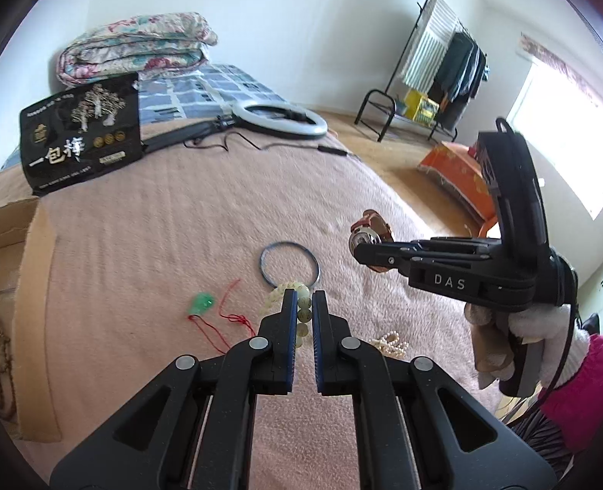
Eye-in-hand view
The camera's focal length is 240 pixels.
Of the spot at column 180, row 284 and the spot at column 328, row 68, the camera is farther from the spot at column 328, row 68.
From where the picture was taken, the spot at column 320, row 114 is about 6 ft away.
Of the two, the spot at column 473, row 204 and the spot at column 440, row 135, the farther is the spot at column 440, row 135.
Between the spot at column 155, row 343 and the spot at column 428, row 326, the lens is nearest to the spot at column 155, row 343.
